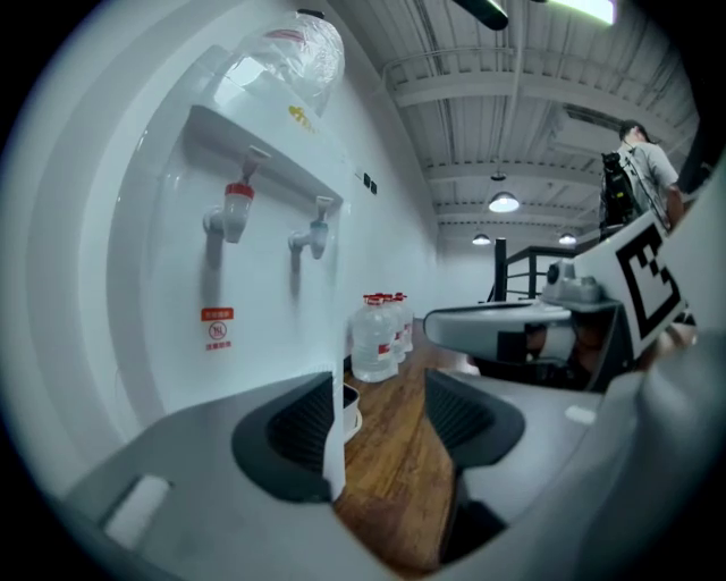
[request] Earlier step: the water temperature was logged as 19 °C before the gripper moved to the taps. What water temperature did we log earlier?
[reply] 19 °C
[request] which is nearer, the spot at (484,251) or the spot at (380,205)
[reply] the spot at (380,205)
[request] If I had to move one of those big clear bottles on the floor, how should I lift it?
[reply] Keep it upright and use both hands.
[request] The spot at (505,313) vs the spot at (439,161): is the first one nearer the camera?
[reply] yes
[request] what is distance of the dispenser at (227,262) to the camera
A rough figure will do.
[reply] about 14 centimetres
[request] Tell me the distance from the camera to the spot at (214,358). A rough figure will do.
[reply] about 13 centimetres
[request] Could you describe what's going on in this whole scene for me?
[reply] A gripper with dark ridged fingertips is held in front of a white water dispenser with two taps, one with a red collar and one with blue. Behind it, large clear water bottles stand on a wooden floor along a white wall. Farther back there is a dark railing, hanging lamps under a pale ceiling, and a person wearing a cap.
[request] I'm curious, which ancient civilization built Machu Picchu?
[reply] The Inca
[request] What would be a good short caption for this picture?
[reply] A gripper reaches toward a white water dispenser in a bright room with a wooden floor.
